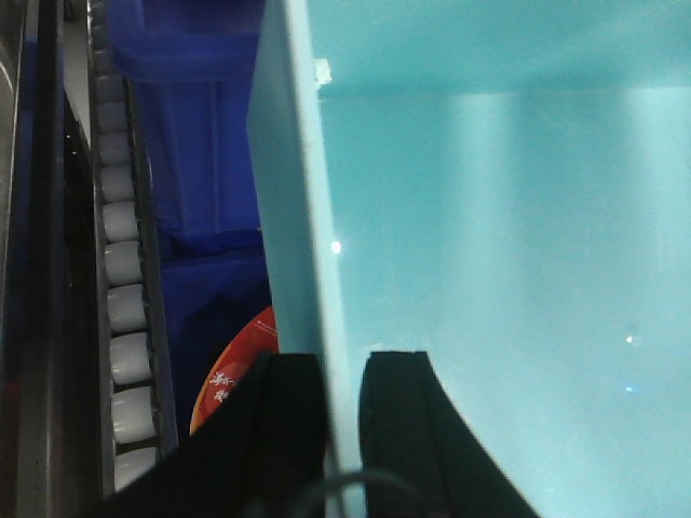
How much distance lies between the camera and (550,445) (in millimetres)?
216

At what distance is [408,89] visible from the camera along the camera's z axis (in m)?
0.226

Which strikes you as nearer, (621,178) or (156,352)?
(621,178)

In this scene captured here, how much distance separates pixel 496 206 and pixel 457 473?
0.172 m

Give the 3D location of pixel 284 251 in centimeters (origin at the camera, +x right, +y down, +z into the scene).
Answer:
(-1.3, 0.5, 15.3)

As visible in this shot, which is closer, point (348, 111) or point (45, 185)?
point (348, 111)

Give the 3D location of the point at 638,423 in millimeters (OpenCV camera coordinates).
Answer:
(131, 81, 228)

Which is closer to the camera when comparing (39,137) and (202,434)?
(202,434)

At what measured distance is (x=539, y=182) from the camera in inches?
9.34

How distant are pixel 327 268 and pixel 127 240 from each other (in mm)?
336

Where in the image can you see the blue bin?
(487, 271)

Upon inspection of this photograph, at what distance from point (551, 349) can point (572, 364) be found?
1.2 centimetres

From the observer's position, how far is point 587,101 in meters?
0.252

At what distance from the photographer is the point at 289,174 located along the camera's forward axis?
13.3cm

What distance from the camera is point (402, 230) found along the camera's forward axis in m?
0.219

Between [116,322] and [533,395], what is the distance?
0.266m

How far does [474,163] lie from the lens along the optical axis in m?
0.231

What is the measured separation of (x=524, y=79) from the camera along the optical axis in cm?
23.1
